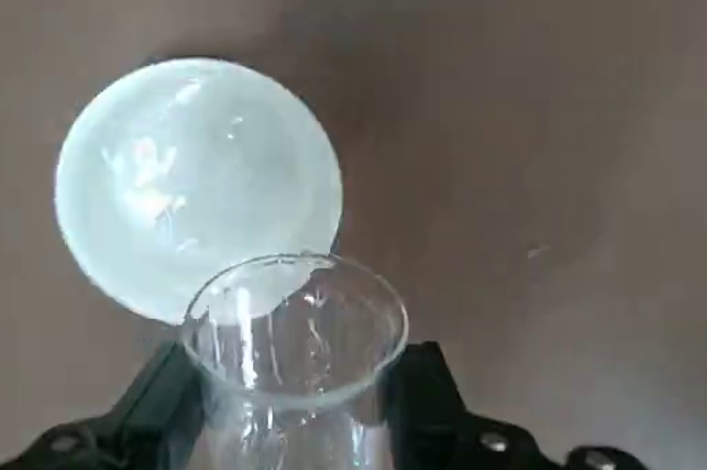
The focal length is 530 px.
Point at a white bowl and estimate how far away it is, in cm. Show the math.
Position in the image: (197, 169)
Edge pixels: (65, 241), (315, 120)
Size in pixels = √((315 − 65)² + (241 − 120)²) = 278 px
Real size ≈ 11.7 cm
Distance = focal length × real size ÷ size in pixels = 530 × 11.7 ÷ 278 = 22.3 cm
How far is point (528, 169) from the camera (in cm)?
29.3
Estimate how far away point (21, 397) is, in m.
0.28
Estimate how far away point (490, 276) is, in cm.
30.8
